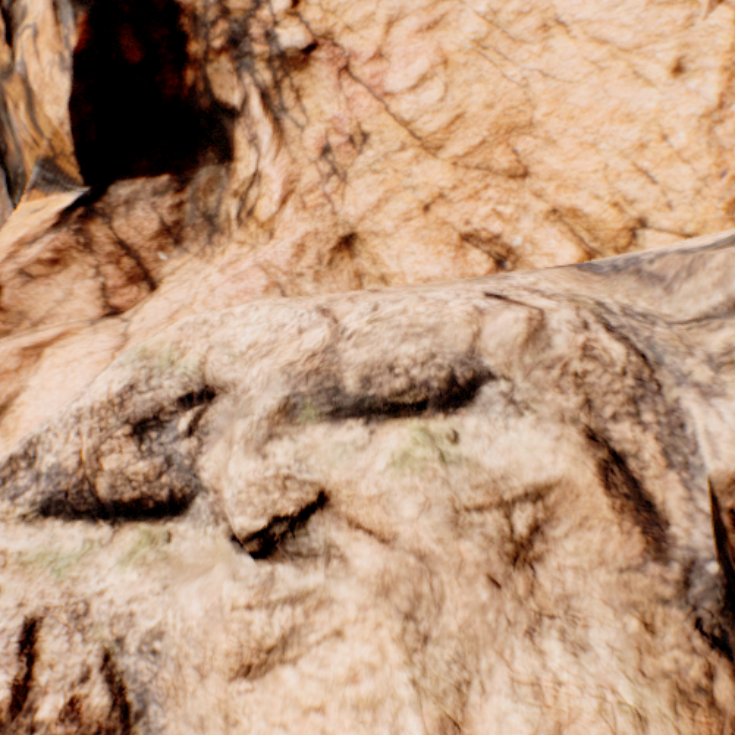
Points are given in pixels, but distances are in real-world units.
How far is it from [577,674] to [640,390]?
147 cm

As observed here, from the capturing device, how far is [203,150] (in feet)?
33.5

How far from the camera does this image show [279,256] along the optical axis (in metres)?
7.93

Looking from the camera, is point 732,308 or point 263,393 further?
point 263,393

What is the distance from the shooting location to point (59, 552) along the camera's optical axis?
4.29 m

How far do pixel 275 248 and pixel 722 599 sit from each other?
7.43 m

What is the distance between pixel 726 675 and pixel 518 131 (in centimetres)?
822

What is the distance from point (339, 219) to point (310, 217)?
1.77 feet

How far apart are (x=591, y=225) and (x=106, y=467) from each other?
7.48 metres

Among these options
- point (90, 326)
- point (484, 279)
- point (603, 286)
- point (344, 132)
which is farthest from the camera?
point (344, 132)

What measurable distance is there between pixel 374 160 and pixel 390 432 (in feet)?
22.8

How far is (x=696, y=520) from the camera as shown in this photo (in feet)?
7.40

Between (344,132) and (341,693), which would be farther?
(344,132)

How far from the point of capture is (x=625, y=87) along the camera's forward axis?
7.72 meters

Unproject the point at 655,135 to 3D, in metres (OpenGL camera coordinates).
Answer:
(4.64, 3.74, -7.39)

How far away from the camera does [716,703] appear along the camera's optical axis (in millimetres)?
2080

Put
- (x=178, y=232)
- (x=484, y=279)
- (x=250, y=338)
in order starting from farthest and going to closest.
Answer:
(x=178, y=232) → (x=250, y=338) → (x=484, y=279)

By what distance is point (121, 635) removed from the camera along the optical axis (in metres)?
3.78

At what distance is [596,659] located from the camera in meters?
2.22

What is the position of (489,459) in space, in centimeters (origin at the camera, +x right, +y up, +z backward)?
(70, -53, -266)

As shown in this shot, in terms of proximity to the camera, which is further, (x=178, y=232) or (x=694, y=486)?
(x=178, y=232)

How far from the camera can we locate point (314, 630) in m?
2.99

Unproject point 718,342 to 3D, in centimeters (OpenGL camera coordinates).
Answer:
(208, 15, -272)
